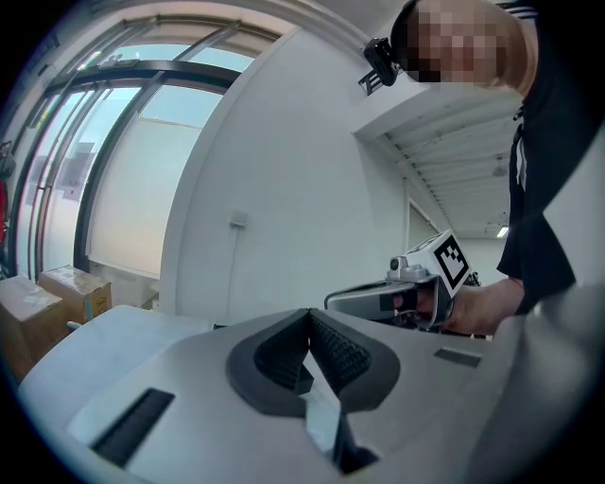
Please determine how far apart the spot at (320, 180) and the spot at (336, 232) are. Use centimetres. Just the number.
41.5
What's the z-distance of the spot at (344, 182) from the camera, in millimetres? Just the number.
1143
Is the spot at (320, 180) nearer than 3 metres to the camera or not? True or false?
true
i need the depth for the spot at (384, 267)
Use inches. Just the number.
55.7
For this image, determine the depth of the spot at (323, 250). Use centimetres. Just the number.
103.3
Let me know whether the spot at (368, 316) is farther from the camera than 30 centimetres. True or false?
false
